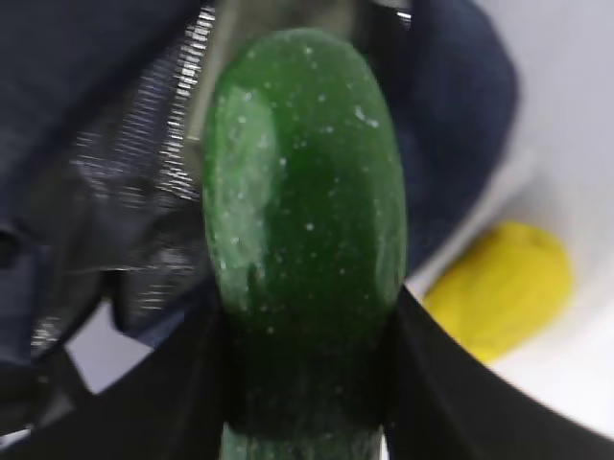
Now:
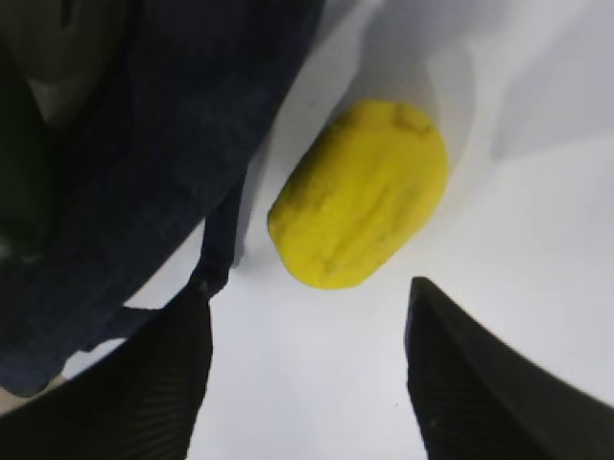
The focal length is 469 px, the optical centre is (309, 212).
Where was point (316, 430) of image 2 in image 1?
out of view
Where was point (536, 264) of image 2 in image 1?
out of view
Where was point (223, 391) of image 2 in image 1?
out of view
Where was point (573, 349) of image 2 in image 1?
out of view
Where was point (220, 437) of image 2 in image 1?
out of view
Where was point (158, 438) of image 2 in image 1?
on the gripper
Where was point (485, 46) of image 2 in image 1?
out of view
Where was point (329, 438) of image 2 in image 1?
out of view
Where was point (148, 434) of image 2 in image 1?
on the gripper
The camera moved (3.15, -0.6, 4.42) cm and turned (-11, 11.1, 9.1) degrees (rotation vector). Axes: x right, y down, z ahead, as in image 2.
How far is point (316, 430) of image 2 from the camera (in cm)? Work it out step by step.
Same point in image 1: out of view, so can't triangulate
Depth by eye ~ 26.0 cm
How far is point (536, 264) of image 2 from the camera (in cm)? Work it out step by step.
Same point in image 1: out of view, so can't triangulate
Depth by eye ~ 17.4 cm
